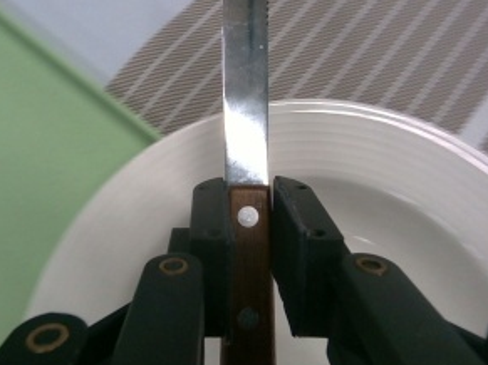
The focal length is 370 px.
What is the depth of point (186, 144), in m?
0.145
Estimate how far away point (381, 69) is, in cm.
18.5
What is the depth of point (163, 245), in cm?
14.1
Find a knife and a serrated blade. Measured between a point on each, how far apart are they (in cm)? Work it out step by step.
Knife: at (249, 342), depth ≈ 8.9 cm
Serrated blade: at (244, 30), depth ≈ 9.9 cm
Gap in the image plane ≈ 8.1 cm
Depth gap = 9.9 - 8.9 = 1.0 cm
Straight-line distance = √(gap in the image plane² + depth gap²) = √(8.1² + 1.0²) = 8.2 cm
